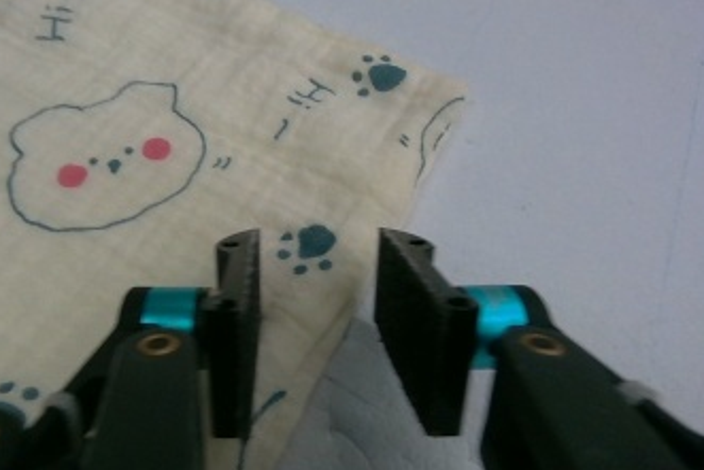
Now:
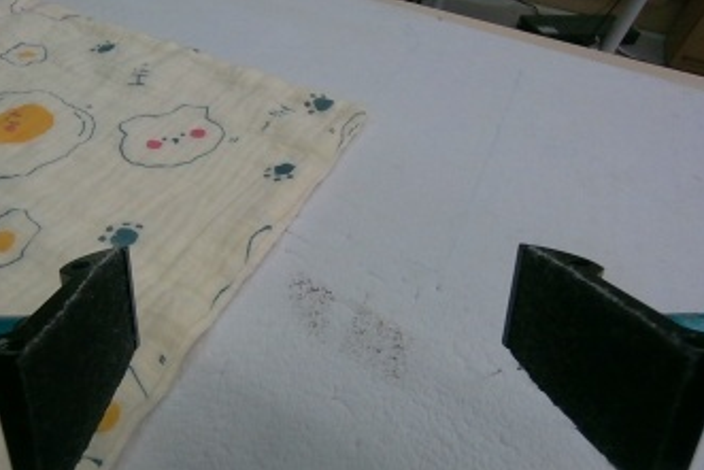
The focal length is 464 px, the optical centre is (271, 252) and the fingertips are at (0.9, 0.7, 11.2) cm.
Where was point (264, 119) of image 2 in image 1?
[280, 113]
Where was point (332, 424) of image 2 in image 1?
out of view
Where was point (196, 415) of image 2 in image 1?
out of view
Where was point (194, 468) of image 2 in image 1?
out of view
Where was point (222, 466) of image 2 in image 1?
out of view
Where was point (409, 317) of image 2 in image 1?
out of view
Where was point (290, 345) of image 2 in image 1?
out of view
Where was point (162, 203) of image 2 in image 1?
[82, 325]
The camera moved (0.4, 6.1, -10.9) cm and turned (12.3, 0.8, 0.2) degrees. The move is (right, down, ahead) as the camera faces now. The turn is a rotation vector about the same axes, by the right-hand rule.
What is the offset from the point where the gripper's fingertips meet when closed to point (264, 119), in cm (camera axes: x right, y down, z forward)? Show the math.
Match in image 1: (280, 113)
Lens distortion: small
With the camera's turn undone = (280, 113) rotated by (-12.3, -0.8, -0.2) degrees = (273, 216)
Parallax in y = 216 − 119 = 97 px
Pixels from centre = 216 − 252 = -36 px
Depth = (focal length × move down − pixels from centre × move ahead) ÷ parallax = (464 × 6.1 − (-36) × (-10.9)) ÷ 97 = (2830.4 − 392.4) ÷ 97 = 2438 ÷ 97 = 25.1 cm
Right of the camera = (x − centre x) × depth ÷ focal length = (264 − 271) × 25.1 ÷ 464 = -0.4 cm
Down from the camera = (y − centre y) × depth ÷ focal length = (119 − 252) × 25.1 ÷ 464 = -7.2 cm
From the fingertips = (right, down, depth) − fingertips = (-0.4, -7.2, 25.1) − (0.9, 0.7, 11.2) = (-1.3, -7.9, 13.9) cm
Would closing now pinch that exact spot? no
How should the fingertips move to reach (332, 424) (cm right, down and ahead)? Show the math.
Match in image 1: out of view, so can't triangulate
Depth ≈ 14.5 cm
Right of the camera = (x − centre x) × depth ÷ focal length = (332 − 271) × 14.5 ÷ 464 = 1.9 cm
Down from the camera = (y − centre y) × depth ÷ focal length = (424 − 252) × 14.5 ÷ 464 = 5.4 cm
From the fingertips = (right, down, depth) − fingertips = (1.9, 5.4, 14.5) − (0.9, 0.7, 11.2) = (1.0, 4.7, 3.3) cm
Would closing now pinch that exact spot? no
